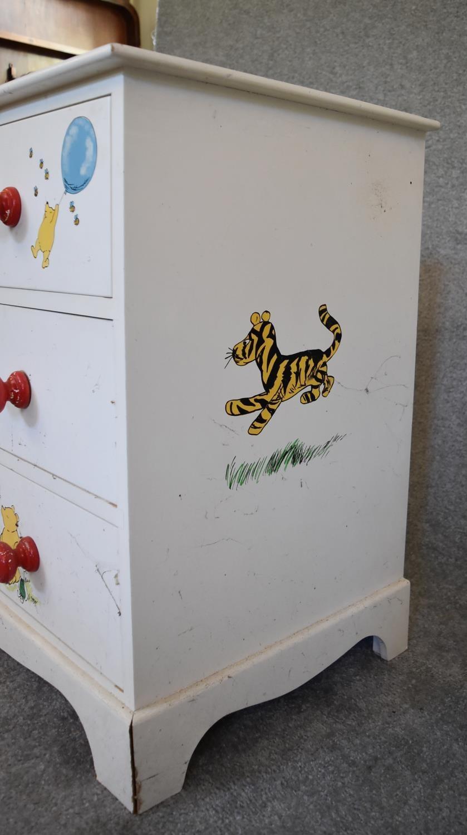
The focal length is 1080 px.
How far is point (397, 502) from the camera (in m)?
1.30
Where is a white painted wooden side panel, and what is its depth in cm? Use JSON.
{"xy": [200, 304], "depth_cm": 102.7}
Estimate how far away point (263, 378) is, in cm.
109.6
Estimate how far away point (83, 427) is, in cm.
104.9
